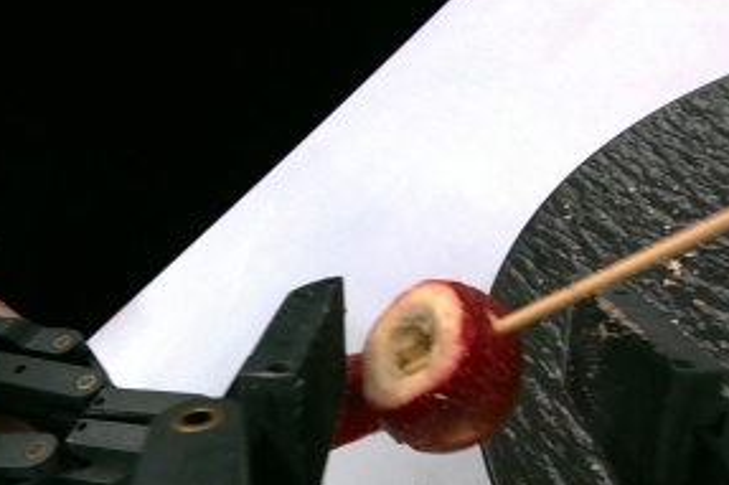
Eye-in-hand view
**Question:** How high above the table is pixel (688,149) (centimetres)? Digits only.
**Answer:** 2.1

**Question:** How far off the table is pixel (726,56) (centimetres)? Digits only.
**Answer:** 0.0

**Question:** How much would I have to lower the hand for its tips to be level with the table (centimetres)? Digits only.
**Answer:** 8.2

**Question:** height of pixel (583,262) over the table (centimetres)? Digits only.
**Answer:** 1.7

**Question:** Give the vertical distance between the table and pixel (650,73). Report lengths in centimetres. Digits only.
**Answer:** 0.0

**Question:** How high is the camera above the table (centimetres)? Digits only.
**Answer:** 16.0

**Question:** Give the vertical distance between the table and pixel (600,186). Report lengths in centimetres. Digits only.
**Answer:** 2.2

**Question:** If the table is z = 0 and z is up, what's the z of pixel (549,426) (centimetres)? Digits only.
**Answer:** 1.8

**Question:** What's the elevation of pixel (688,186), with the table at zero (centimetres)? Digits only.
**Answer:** 1.7

